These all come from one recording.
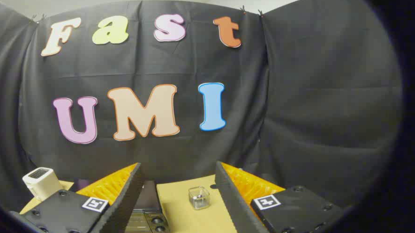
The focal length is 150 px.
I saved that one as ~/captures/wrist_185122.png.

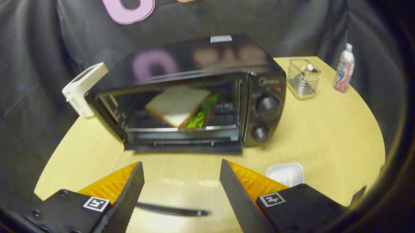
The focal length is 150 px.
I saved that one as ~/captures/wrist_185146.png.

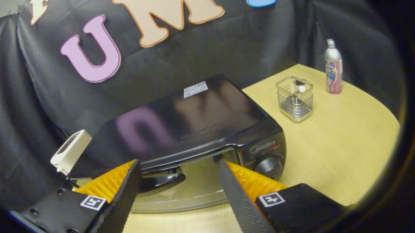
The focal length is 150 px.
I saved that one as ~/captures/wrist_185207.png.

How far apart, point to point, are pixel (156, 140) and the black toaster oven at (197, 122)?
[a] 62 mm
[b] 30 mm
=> [a]
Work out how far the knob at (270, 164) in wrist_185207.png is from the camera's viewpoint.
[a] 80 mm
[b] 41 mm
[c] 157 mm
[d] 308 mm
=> [c]
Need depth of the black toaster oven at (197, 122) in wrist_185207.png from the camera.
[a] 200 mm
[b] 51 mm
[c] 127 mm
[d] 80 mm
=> [a]
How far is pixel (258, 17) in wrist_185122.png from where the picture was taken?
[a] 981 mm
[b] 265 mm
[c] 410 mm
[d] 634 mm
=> [a]
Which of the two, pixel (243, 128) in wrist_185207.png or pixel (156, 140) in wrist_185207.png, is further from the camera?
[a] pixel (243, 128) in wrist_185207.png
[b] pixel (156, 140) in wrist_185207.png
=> [b]
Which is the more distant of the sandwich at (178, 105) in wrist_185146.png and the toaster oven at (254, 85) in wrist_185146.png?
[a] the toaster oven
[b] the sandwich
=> [b]
